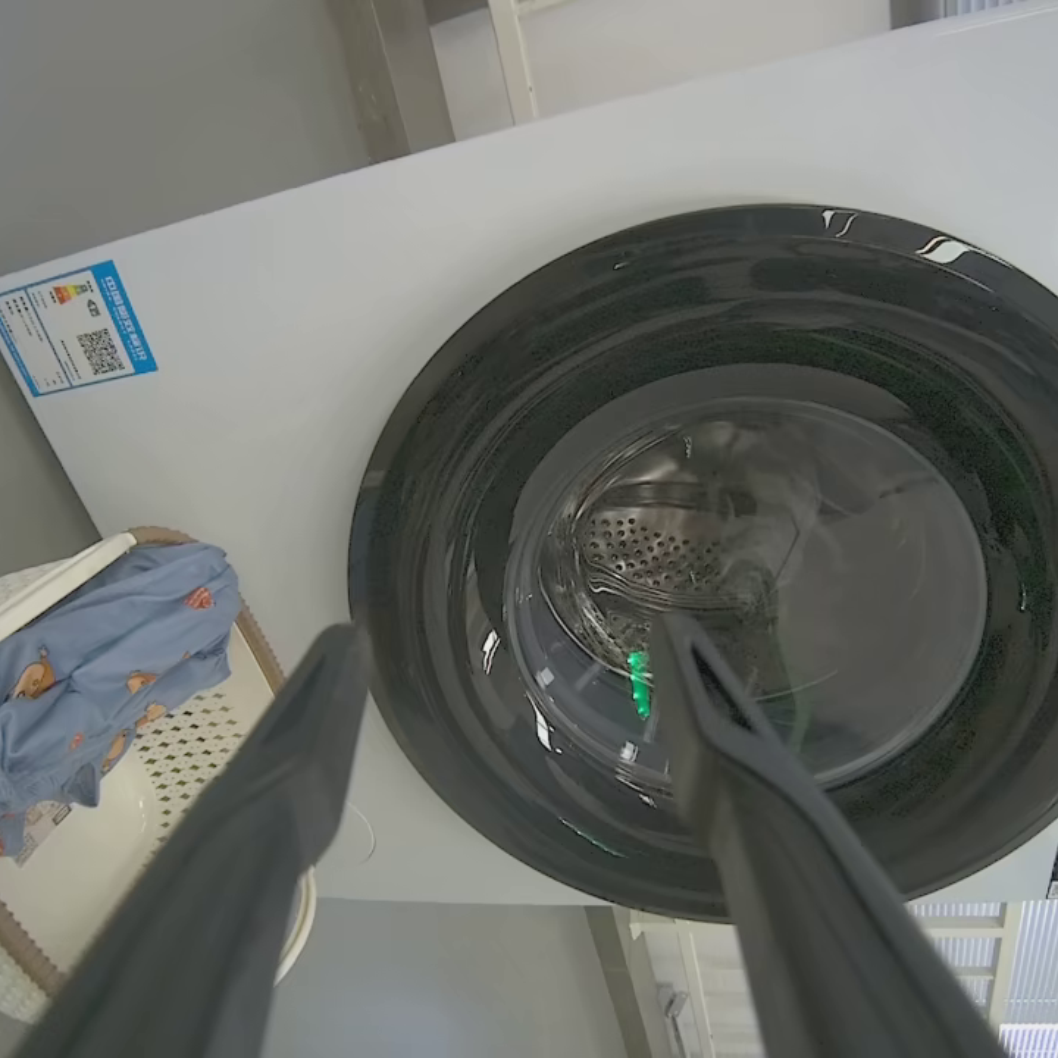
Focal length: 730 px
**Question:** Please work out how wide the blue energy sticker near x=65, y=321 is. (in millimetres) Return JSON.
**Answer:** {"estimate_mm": 64}

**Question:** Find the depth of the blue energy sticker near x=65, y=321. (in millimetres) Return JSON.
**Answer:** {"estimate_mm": 434}

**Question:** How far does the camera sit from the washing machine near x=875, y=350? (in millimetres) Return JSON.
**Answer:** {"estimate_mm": 361}

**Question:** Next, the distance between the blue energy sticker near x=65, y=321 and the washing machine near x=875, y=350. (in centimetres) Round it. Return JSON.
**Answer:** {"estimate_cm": 46}

